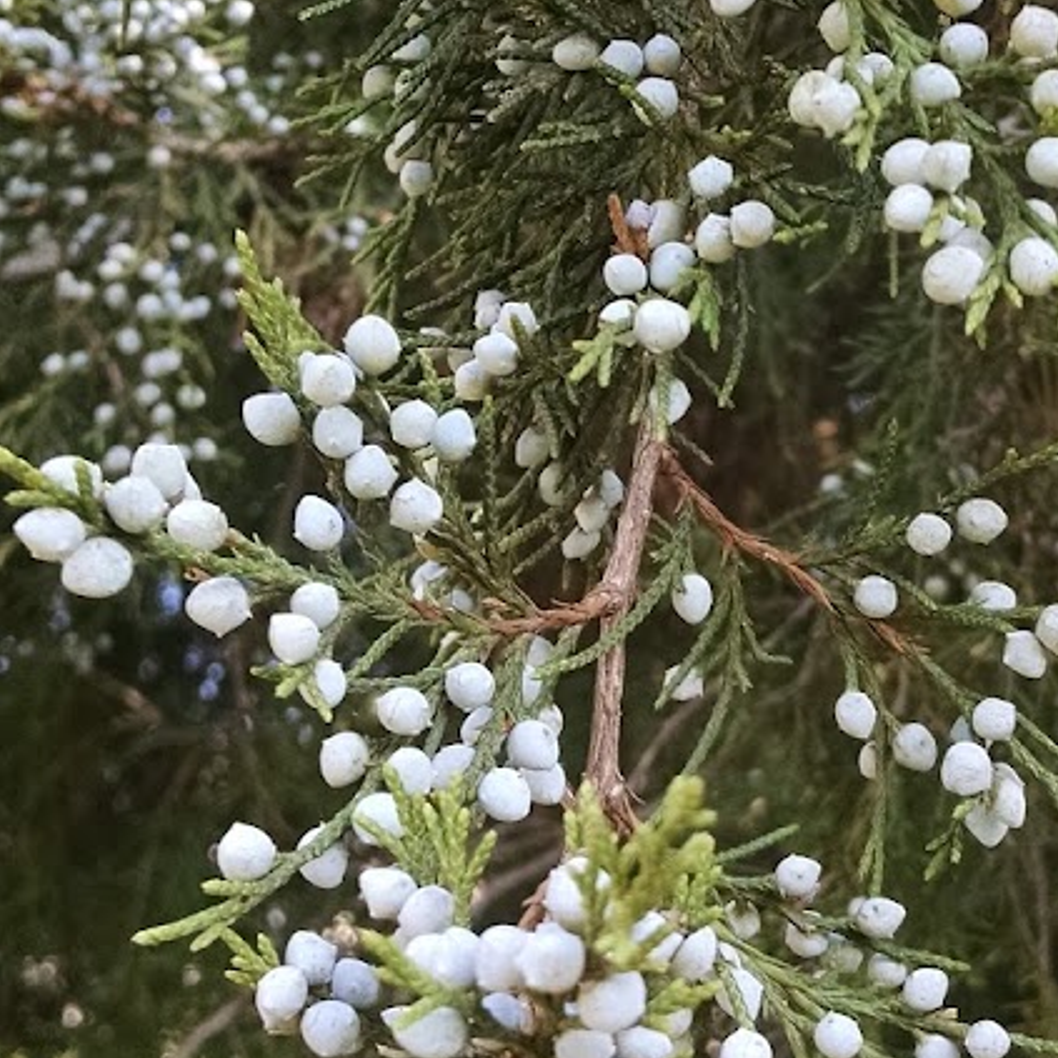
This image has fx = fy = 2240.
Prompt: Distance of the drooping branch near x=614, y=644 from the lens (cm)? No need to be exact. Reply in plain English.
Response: Around 20 cm.

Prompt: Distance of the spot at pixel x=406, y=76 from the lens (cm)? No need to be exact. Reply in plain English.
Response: Around 24 cm.

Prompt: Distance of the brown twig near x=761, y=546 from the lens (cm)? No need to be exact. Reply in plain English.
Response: Around 21 cm.

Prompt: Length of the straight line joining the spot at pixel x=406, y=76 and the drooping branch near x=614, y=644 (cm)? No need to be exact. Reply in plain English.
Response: Just about 8 cm.

